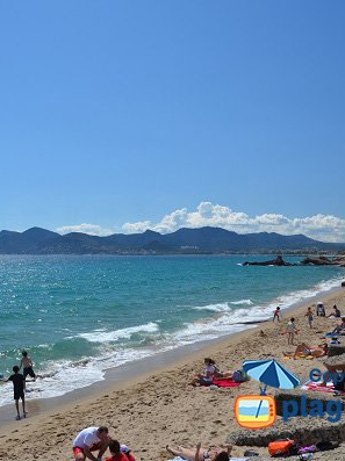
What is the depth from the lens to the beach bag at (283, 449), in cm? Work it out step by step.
Edge pixels: (267, 448), (296, 445)
Physical size across the line of sight ~ 37.5 cm
Size in the image = sqrt((296 - 267)**2 + (448 - 445)**2) = 29 px
Focal length ~ 510 px
Distance = focal length * physical size / size in the image = 510 * 37.5 / 29 = 659.5 cm
